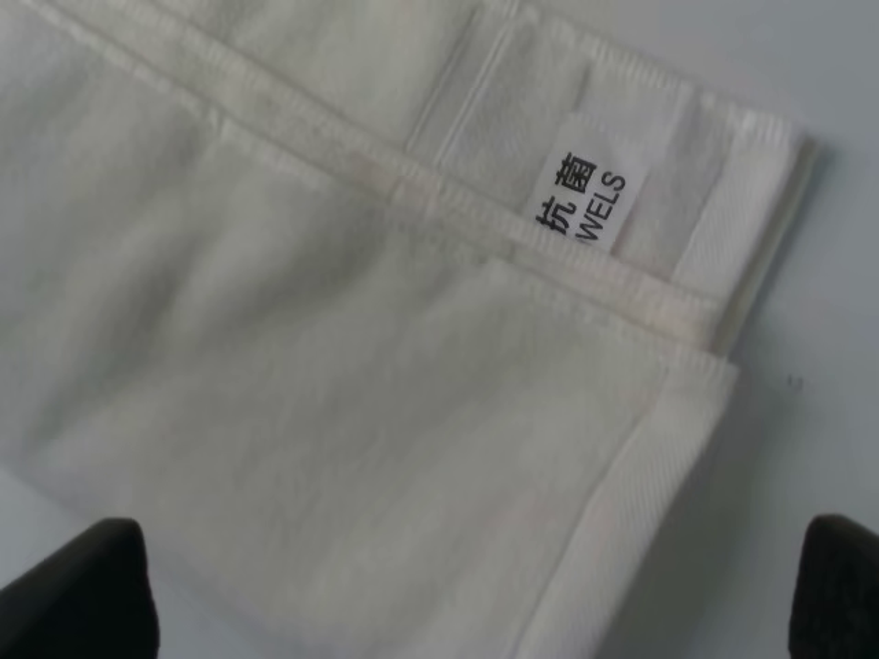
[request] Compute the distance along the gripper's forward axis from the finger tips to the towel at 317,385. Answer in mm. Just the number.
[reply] 134
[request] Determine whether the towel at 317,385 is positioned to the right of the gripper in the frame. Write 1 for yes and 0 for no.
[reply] 0
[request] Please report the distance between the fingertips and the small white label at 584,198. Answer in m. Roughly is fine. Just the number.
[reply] 0.16
